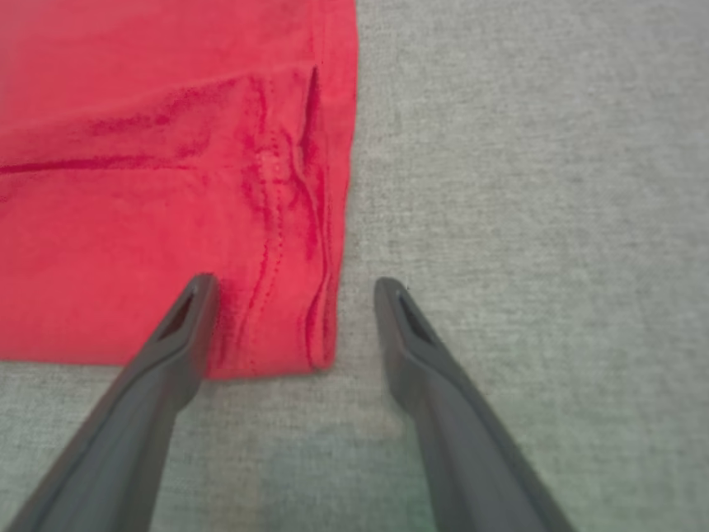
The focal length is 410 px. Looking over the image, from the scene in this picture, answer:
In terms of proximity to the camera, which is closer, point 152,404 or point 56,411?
point 152,404

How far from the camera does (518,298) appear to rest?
10.0cm

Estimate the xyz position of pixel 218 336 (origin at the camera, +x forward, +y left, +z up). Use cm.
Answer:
(9.6, 3.4, -1.8)

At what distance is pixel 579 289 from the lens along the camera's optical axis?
0.100m

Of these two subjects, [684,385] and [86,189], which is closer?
[684,385]

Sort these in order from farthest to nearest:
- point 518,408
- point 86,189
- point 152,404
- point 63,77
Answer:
point 63,77
point 86,189
point 518,408
point 152,404

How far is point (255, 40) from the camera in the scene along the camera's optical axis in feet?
0.459

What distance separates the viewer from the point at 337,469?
8.6 cm

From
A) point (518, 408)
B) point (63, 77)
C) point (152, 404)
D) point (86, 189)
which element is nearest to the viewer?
point (152, 404)

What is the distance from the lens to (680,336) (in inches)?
3.75

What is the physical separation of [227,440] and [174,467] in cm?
1.4

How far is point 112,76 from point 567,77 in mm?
154

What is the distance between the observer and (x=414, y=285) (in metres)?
0.101

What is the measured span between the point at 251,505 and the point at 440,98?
122mm

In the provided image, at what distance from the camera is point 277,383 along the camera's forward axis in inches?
3.67

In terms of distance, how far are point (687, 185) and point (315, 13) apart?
126 millimetres

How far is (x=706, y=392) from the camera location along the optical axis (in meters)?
0.090

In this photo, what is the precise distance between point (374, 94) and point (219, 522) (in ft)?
0.409

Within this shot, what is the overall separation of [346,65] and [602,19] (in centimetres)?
8.7

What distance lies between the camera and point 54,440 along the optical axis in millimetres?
88

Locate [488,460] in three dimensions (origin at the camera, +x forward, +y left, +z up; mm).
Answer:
(66, -21, -31)

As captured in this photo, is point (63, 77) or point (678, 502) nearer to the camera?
point (678, 502)

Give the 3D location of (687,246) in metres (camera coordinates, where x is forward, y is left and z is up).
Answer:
(0.104, -0.079, 0.005)
